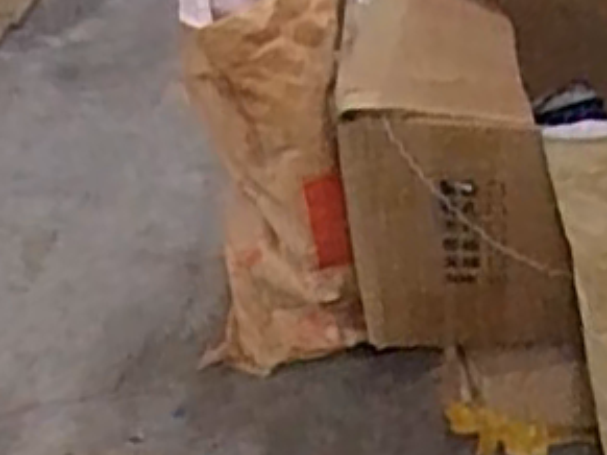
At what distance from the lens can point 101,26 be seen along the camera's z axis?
7.965ft

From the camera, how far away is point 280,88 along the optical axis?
140.8 cm

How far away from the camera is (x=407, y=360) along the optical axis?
1664 mm

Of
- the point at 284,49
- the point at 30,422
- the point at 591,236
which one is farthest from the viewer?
the point at 30,422

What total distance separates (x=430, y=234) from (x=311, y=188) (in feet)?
0.87

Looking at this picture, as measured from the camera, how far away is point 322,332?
66.26 inches

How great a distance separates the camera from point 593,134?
1165mm

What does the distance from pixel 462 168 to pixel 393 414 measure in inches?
21.24

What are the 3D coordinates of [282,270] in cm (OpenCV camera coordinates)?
(-2.8, 5.9, 165.6)

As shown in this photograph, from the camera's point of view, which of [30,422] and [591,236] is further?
[30,422]

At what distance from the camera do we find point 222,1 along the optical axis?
1.61m

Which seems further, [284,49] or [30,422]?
[30,422]

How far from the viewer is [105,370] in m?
1.76

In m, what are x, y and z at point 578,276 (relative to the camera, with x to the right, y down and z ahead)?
(0.275, 0.049, 1.212)

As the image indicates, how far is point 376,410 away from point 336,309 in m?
0.16

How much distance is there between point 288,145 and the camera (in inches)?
57.94

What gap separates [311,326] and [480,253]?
1.406 ft

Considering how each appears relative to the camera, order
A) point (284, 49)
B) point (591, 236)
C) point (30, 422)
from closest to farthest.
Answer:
point (591, 236), point (284, 49), point (30, 422)

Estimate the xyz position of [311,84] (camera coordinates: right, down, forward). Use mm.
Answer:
(10, -165, 1427)

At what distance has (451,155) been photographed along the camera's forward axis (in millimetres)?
1233

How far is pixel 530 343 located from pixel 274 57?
17.35 inches

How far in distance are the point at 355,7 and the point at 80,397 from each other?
70.9 cm
